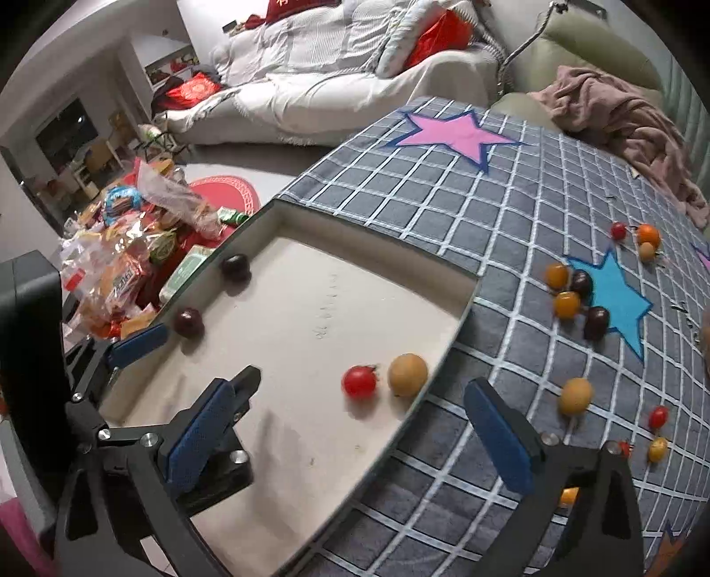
**Question:** I'm checking: the grey checked cloth near (488, 213) further than 50 cm from the camera?
a. No
b. Yes
**Answer:** a

**Question:** I'm checking: the pink star near (456, 133) further than 20 cm from the camera?
a. Yes
b. No
**Answer:** a

**Question:** I'm checking: the spot at pixel (425, 88) further than 39 cm from the camera?
a. No
b. Yes
**Answer:** b

**Question:** I'm checking: the spot at pixel (495, 345) further than 30 cm from the camera?
a. No
b. Yes
**Answer:** a

**Question:** I'm checking: the spot at pixel (212, 179) further than 190 cm from the camera?
a. No
b. Yes
**Answer:** a

**Question:** I'm checking: the spot at pixel (535, 122) further than 32 cm from the camera?
a. No
b. Yes
**Answer:** b

**Question:** Find the distance between the spot at pixel (214, 99) and the camera.
a. 255.3 cm
b. 471.6 cm
c. 138.2 cm
**Answer:** c

